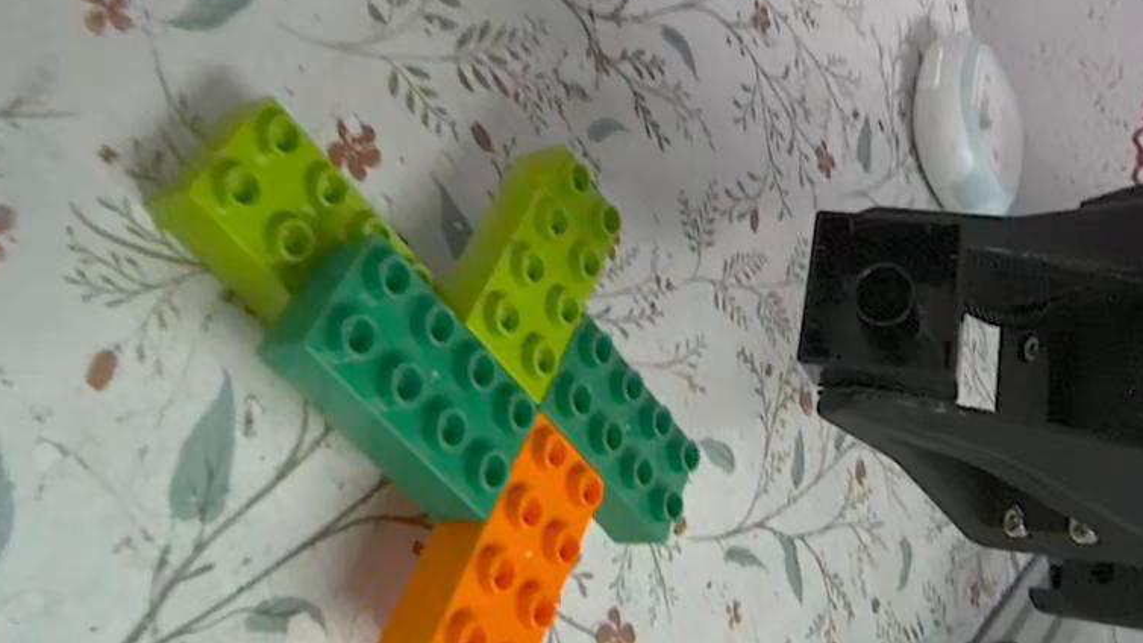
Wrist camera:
farther item, the lime green brick at (546, 235) vs the orange brick at (475, 614)	the lime green brick
the lime green brick at (546, 235) breadth	4 centimetres
